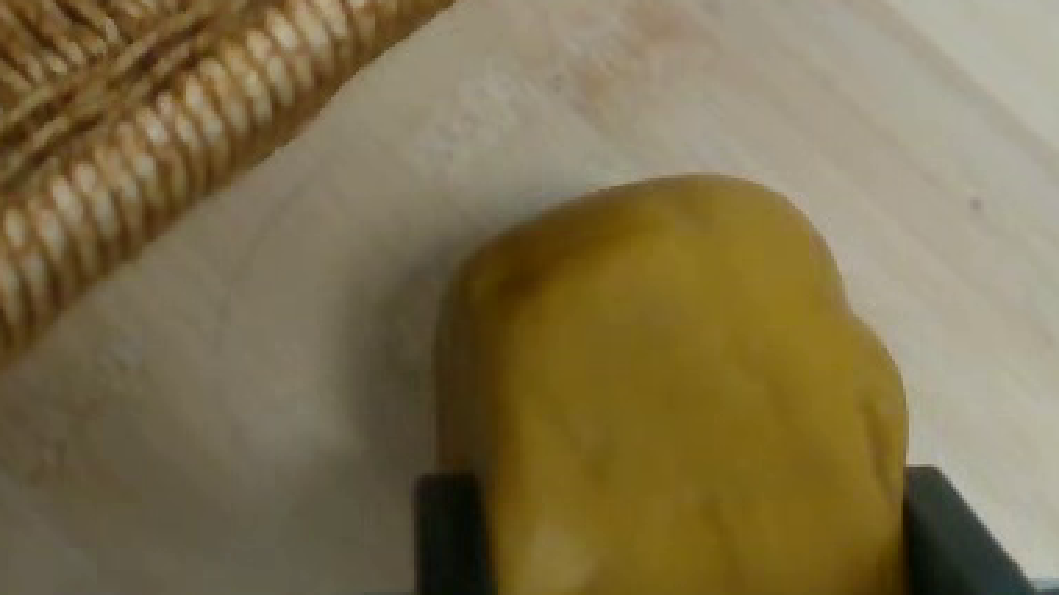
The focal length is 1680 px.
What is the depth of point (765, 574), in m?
0.172
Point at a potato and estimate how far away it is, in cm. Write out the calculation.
Pixel: (687, 454)
Endpoints: (485, 521), (900, 486)
Size in pixels = √((900 - 485)² + (521 - 486)²) = 416 px
Actual size ≈ 4.4 cm
Depth = focal length · actual size / size in pixels = 1680 · 4.4 / 416 = 17.8 cm
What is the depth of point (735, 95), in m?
0.257
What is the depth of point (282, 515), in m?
0.233
